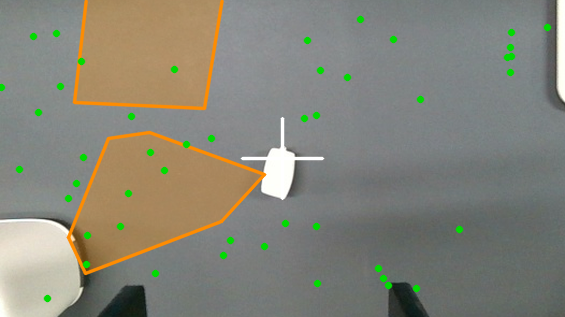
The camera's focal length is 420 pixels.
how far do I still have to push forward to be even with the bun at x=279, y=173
39.6 cm

